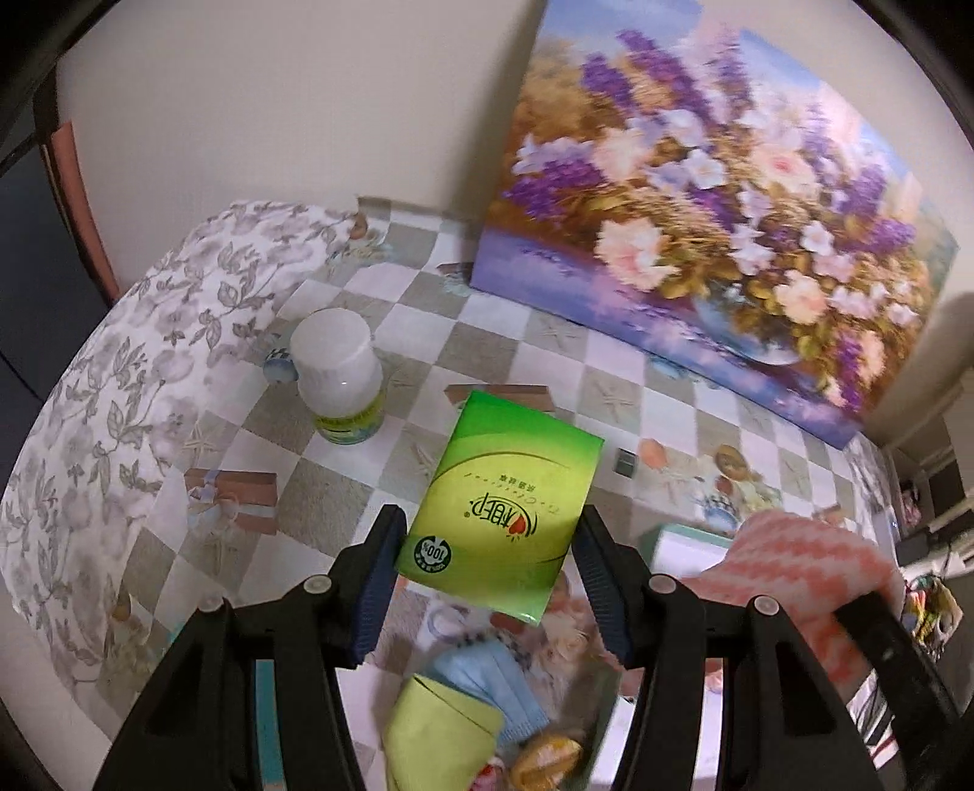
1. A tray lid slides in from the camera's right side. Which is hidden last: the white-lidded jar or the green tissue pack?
The white-lidded jar.
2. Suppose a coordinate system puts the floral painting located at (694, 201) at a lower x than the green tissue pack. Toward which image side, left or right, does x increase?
Left.
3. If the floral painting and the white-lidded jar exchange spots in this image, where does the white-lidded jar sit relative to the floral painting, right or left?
Right.
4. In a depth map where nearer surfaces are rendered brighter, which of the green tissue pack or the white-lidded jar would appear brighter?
The green tissue pack.
